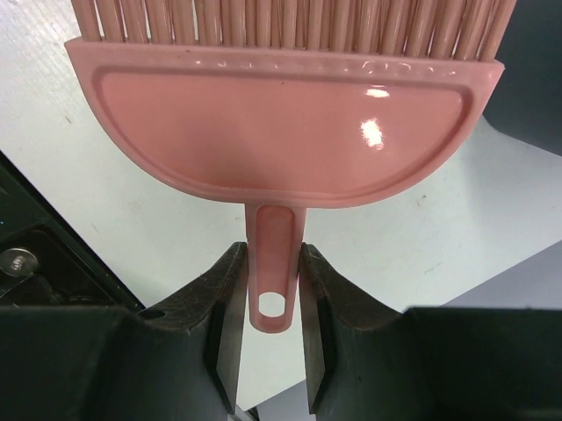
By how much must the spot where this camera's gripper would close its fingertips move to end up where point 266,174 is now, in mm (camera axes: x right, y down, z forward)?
(-1, -30, -35)

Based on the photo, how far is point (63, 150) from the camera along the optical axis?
0.898ft

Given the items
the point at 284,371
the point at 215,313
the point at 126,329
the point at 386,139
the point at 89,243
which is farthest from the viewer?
the point at 284,371

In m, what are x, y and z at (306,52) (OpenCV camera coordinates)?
(0.007, -0.041, 0.090)

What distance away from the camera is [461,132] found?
102 mm

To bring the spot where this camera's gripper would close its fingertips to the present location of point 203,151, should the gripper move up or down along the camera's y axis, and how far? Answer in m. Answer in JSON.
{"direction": "up", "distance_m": 0.037}

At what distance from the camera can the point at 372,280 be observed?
42.1cm

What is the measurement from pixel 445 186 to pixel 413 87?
326 mm

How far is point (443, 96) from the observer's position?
9.7 centimetres

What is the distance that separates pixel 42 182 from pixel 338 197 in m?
0.269

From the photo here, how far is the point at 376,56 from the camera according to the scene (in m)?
0.090

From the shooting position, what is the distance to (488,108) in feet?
1.111

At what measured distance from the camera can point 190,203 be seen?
32.0 cm

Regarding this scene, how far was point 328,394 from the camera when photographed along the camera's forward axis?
0.068 m

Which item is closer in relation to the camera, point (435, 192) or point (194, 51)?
point (194, 51)

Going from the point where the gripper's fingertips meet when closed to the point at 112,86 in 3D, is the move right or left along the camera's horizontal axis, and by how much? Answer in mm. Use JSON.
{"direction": "left", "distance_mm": 45}

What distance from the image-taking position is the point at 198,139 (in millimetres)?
107

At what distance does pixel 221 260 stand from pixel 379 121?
6.8 centimetres

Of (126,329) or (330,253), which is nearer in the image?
(126,329)

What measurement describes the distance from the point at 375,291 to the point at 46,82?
394 millimetres

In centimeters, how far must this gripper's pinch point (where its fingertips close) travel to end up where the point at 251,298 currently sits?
2.3

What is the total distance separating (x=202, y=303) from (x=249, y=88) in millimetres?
59

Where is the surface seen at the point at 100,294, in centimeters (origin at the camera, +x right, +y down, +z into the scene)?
(-17.0, 8.1, 32.6)

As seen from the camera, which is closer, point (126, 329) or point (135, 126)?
point (126, 329)

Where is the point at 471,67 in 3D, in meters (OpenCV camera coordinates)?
(0.051, -0.038, 0.091)

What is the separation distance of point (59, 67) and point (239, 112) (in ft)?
0.728

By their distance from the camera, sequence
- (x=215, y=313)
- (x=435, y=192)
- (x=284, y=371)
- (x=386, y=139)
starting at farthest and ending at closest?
(x=284, y=371) > (x=435, y=192) > (x=386, y=139) > (x=215, y=313)
